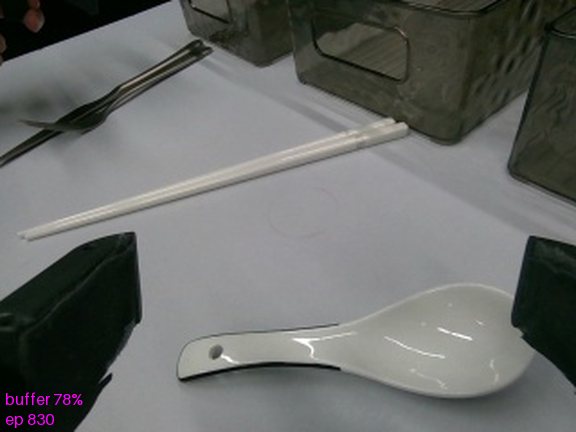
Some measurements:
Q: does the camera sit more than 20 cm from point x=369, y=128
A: yes
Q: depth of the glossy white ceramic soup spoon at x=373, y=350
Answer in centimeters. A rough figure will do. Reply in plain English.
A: Somewhere near 15 cm.
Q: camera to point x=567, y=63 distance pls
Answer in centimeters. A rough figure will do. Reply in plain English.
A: 16 cm.
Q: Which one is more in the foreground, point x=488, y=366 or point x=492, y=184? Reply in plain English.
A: Point x=488, y=366 sits closer.
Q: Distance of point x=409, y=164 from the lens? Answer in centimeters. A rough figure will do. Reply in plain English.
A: Depth: 23 cm.
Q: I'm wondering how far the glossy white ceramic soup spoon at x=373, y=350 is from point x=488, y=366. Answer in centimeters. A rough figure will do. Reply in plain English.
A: I get 4 cm.
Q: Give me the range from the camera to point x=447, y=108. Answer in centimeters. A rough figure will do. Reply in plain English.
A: 22 cm, roughly.
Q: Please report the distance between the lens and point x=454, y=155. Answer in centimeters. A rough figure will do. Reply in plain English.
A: Its depth is about 22 cm.
